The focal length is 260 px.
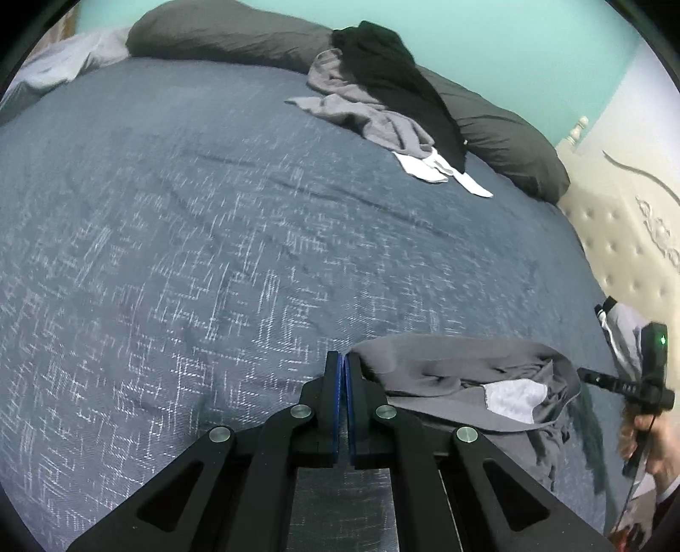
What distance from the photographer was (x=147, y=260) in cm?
14.0

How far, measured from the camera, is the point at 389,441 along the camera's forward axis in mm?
65

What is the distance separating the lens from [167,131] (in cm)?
22.5

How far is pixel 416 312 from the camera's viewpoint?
0.216 m

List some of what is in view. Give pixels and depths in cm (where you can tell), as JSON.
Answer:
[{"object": "crumpled grey garment", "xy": [463, 382]}, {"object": "blue bedspread", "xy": [213, 234], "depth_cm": 17.4}]

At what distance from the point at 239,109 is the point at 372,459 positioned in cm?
45.2

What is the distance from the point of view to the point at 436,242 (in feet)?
0.972

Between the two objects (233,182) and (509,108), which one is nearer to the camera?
(233,182)

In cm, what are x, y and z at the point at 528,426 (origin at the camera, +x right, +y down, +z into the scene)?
(15.4, 11.3, 15.4)

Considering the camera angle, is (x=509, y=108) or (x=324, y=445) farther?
(x=509, y=108)

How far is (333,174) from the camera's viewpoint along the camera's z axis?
11.33 inches

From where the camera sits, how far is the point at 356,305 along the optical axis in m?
0.193

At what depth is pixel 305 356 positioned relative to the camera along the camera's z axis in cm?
15.8

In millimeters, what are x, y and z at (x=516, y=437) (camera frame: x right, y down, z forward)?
(141, 120, 153)

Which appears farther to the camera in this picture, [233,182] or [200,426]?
[233,182]

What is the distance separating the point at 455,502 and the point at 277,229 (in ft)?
0.670

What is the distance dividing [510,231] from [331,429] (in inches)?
22.16

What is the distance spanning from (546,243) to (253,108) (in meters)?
0.788
